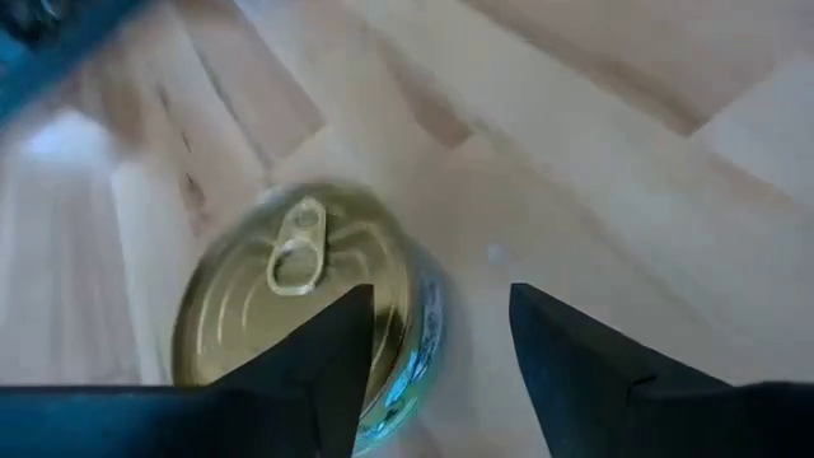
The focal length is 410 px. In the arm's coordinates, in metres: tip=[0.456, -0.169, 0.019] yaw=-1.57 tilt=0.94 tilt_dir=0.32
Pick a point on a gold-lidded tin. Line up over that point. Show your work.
Gold-lidded tin: pixel (318, 242)
Going straight down, the gripper lands at: (475, 331)
Gap right in the image ≈ -0.039 m
Gap up in the image ≈ 0.024 m
Image right, in the arm's axes = (cos(yaw), sin(yaw)) = (cos(-1.57), sin(-1.57)) = (0.001, -1.000)
Image up, in the arm's axes = (-sin(yaw), cos(yaw)) = (1.000, 0.001)
Move = gap right × image right + gap up × image up = -0.039 × (0.001, -1.000) + 0.024 × (1.000, 0.001) = (0.024, 0.039) m
Target = tip + move = (0.456, -0.169) + (0.024, 0.039) = (0.480, -0.130) m
Length of the move = √(0.024² + 0.039²) = 0.046 m
Already lined up (within 0.02 m)? 0.046 ≥ 0.02, so no
